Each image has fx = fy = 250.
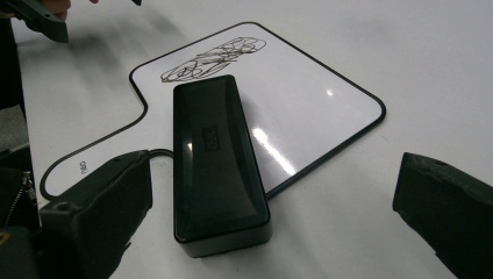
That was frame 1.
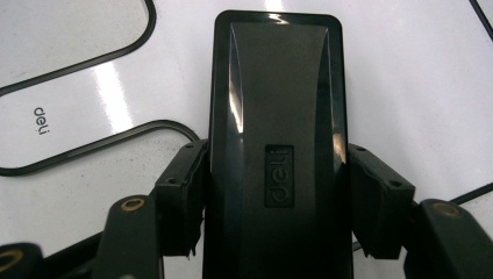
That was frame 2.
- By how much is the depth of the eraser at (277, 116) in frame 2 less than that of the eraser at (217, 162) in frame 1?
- 6.9 centimeters.
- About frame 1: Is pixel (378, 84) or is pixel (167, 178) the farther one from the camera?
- Pixel (378, 84).
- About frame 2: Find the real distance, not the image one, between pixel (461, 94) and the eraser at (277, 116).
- 11.2 centimeters.
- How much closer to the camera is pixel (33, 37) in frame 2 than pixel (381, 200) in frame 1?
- 3.3 centimeters.
